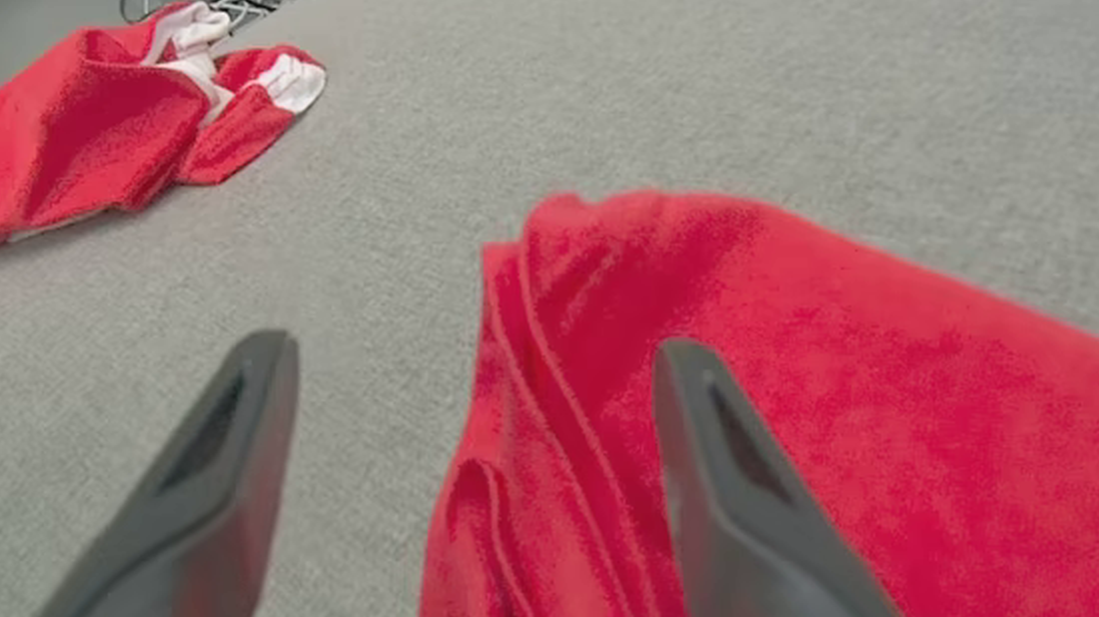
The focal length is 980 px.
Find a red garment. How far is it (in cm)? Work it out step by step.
Pixel: (132, 114)
Edges: (69, 36), (112, 206)
Size in pixels = sqrt((112 - 69)**2 + (206 - 36)**2) = 175 px
Actual size ~ 6.9 cm
Distance = focal length * actual size / size in pixels = 980 * 6.9 / 175 = 38.6 cm
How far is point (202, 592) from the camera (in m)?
0.079
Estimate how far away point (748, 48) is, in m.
0.324
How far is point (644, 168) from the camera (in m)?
0.283
